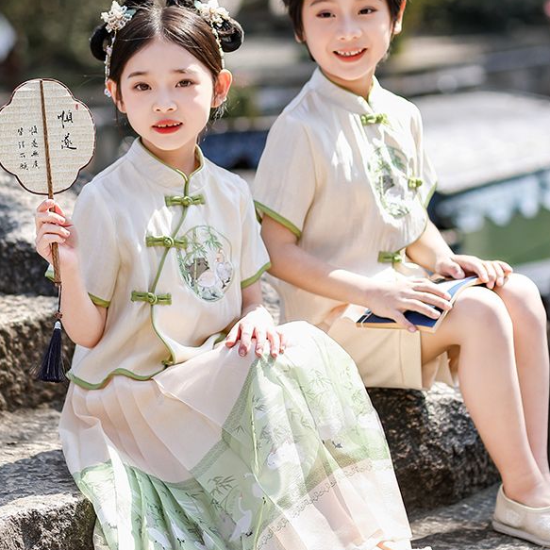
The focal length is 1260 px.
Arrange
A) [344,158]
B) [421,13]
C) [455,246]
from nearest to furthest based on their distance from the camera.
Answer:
[344,158]
[455,246]
[421,13]

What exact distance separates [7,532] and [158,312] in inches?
21.1

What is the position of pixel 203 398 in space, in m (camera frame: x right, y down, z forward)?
(-0.14, 0.25, 2.49)

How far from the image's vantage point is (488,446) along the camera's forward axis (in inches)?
108

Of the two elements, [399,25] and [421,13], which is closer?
[399,25]

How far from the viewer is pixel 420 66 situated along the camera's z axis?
13167 millimetres

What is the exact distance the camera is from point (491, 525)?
2.87 metres

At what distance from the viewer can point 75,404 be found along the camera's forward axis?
262 centimetres

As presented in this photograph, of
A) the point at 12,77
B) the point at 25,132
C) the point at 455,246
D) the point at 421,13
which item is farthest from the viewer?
the point at 421,13

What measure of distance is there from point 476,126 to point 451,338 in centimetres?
380

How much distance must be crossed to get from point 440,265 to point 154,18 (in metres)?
0.88

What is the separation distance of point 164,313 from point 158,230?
0.57ft

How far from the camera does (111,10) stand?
2.59 meters

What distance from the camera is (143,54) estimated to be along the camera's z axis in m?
2.54

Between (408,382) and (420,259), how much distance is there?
33cm

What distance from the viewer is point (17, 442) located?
9.18 feet

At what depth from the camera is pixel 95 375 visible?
2592 millimetres

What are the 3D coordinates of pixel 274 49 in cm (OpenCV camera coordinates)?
(-1, -278, 1545)

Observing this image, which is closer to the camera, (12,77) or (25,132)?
(25,132)

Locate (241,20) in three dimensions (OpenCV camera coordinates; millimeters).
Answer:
(-458, -3532, 17365)

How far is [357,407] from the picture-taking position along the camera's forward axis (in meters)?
2.52

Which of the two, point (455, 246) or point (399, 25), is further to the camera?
point (455, 246)

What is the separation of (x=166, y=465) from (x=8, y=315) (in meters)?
0.71
